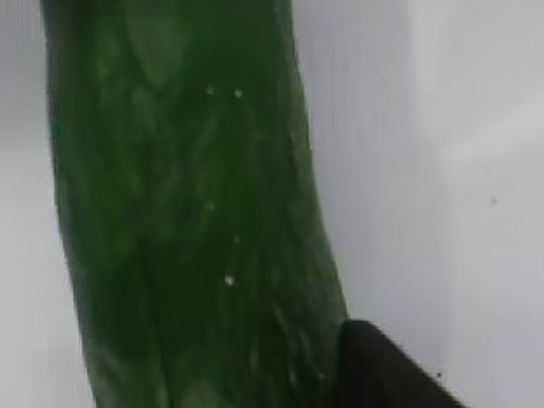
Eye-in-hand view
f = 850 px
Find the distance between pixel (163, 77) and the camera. about 11.2 centimetres
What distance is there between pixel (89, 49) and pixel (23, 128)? about 5.0 centimetres
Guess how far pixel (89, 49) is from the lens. about 11.3 centimetres
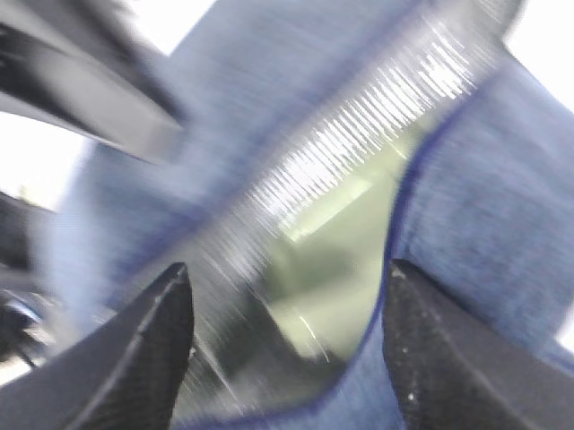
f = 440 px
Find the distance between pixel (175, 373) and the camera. about 10.4 centimetres
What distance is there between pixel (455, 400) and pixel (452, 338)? about 1.1 centimetres
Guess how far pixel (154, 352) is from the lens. about 9.0 centimetres
